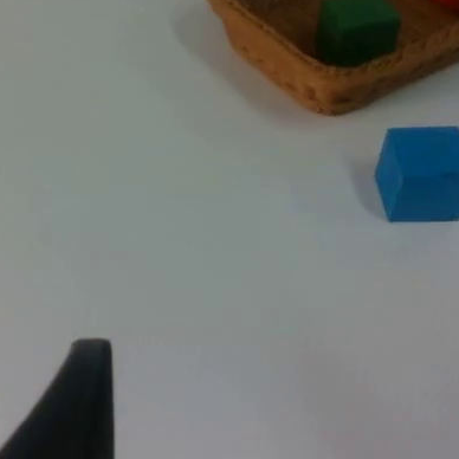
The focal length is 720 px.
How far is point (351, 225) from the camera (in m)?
0.524
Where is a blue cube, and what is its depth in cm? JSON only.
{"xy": [426, 174], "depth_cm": 49.0}
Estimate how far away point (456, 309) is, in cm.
47.3
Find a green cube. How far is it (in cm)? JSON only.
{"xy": [360, 24], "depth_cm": 58.7}
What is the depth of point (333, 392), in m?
0.437
